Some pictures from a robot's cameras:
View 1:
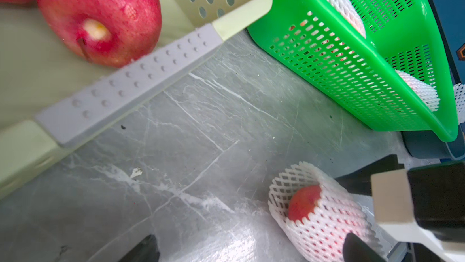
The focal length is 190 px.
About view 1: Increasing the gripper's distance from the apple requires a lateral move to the left.
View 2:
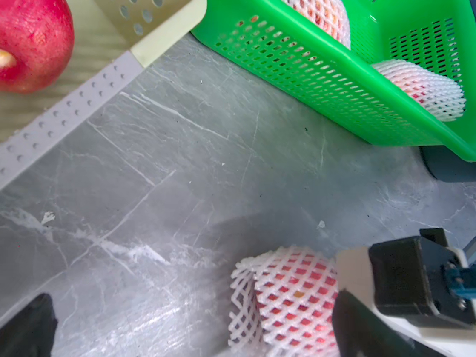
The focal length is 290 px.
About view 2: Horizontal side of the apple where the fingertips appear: right
